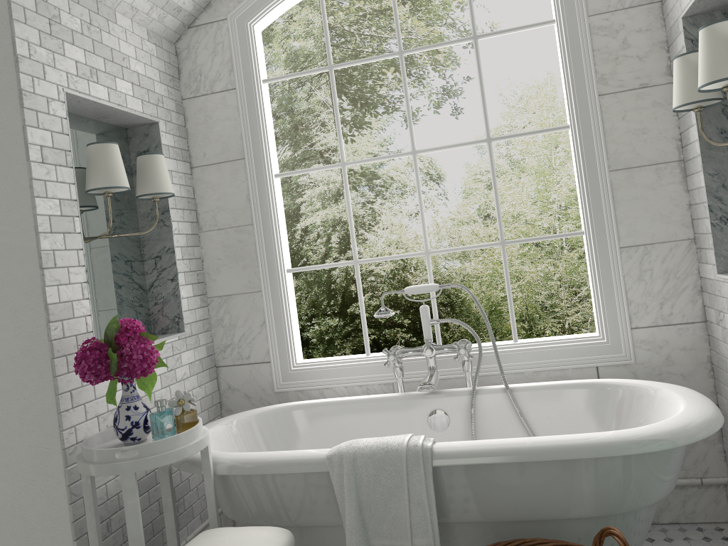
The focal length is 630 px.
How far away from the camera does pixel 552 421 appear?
9.08 feet

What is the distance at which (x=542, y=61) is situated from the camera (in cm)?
795

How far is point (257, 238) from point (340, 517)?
5.29ft

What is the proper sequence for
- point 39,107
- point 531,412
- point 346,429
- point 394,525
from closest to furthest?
point 394,525
point 39,107
point 531,412
point 346,429

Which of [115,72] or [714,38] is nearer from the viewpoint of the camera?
[714,38]

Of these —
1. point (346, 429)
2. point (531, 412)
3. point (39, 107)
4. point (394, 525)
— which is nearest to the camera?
point (394, 525)

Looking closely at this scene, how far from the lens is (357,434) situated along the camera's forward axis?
117 inches

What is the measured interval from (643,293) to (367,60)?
179 cm

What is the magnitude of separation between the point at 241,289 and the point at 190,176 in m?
0.69

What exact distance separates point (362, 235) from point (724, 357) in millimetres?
6060

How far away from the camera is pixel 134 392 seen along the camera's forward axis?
2276 mm

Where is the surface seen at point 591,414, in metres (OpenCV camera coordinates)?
(0.98, 0.72, 2.72)

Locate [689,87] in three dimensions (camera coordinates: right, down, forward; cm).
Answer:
(126, -62, 243)

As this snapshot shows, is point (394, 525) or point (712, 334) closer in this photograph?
point (394, 525)

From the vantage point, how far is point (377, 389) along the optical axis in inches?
129

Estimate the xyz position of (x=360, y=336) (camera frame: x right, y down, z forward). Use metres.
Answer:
(-0.05, 1.22, 8.56)

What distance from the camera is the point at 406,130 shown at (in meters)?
8.37

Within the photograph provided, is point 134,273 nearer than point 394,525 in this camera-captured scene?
No

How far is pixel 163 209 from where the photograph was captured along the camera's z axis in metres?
3.24

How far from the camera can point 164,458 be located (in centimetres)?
207

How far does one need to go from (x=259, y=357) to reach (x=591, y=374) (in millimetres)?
1704

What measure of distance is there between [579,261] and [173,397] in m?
6.06

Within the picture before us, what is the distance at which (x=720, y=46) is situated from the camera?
6.82 ft
